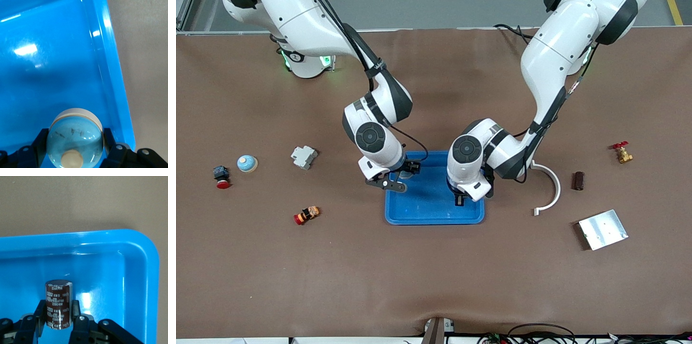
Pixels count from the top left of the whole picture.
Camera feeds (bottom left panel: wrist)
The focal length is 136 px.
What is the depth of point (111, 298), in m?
0.171
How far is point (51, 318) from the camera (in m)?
0.139
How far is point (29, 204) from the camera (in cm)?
15.5
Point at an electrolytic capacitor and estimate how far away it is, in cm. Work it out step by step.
Position in the image: (58, 303)
Edges: (58, 279), (58, 329)
Size in the image = 329 - 279 = 50 px
Real size ≈ 5.1 cm
Depth = focal length × real size / size in the image = 136 × 5.1 / 50 = 13.9 cm
